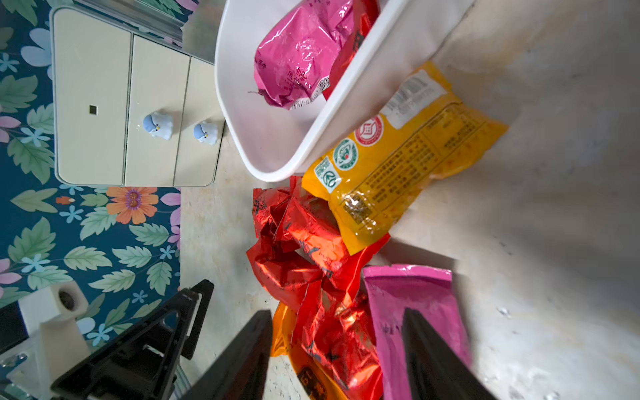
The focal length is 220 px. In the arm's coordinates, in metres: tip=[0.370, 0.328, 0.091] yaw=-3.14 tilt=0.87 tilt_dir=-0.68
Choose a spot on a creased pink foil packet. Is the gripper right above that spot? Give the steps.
Creased pink foil packet: at (403, 286)
Going straight down, the gripper lands at: (389, 289)
Gap right in the picture ~ 0.006 m
Gap up in the picture ~ 0.002 m
Picture right, in the arm's axes = (cos(yaw), sin(yaw)) = (cos(-3.14), sin(-3.14)) = (-1.000, -0.002)
Picture up, in the arm's axes = (-sin(yaw), cos(yaw)) = (0.002, -1.000)
Move = gap right * picture right + gap up * picture up = 0.006 * (-1.000, -0.002) + 0.002 * (0.002, -1.000) = (-0.006, -0.002) m
New position = tip + move = (0.370, 0.328) + (-0.006, -0.002) = (0.364, 0.326) m
Distance to move = sqrt((-0.006)**2 + (-0.002)**2) = 0.006 m
Lined up (within 0.02 m)? 0.006 < 0.02, so yes
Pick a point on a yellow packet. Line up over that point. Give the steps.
Yellow packet: at (427, 136)
Going straight down, the gripper lands at: (389, 289)
Gap right in the picture ~ 0.030 m
Gap up in the picture ~ 0.076 m
Picture right, in the arm's axes = (cos(yaw), sin(yaw)) = (cos(-3.14), sin(-3.14)) = (-1.000, -0.002)
Picture up, in the arm's axes = (-sin(yaw), cos(yaw)) = (0.002, -1.000)
Move = gap right * picture right + gap up * picture up = 0.030 * (-1.000, -0.002) + 0.076 * (0.002, -1.000) = (-0.030, -0.076) m
New position = tip + move = (0.370, 0.328) + (-0.030, -0.076) = (0.340, 0.252) m
Distance to move = sqrt((-0.030)**2 + (-0.076)**2) = 0.082 m
Lined up before moving (within 0.02 m)? 0.082 >= 0.02, so no
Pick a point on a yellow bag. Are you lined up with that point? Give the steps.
Yellow bag: at (321, 386)
Going straight down, the gripper lands at: (389, 289)
Gap right in the picture ~ -0.051 m
Gap up in the picture ~ -0.076 m
Picture right, in the arm's axes = (cos(yaw), sin(yaw)) = (cos(-3.14), sin(-3.14)) = (-1.000, -0.002)
Picture up, in the arm's axes = (-sin(yaw), cos(yaw)) = (0.002, -1.000)
Move = gap right * picture right + gap up * picture up = -0.051 * (-1.000, -0.002) + (-0.076) * (0.002, -1.000) = (0.051, 0.076) m
New position = tip + move = (0.370, 0.328) + (0.051, 0.076) = (0.421, 0.404) m
Distance to move = sqrt(0.051**2 + 0.076**2) = 0.092 m
Lined up (within 0.02 m)? 0.092 >= 0.02, so no
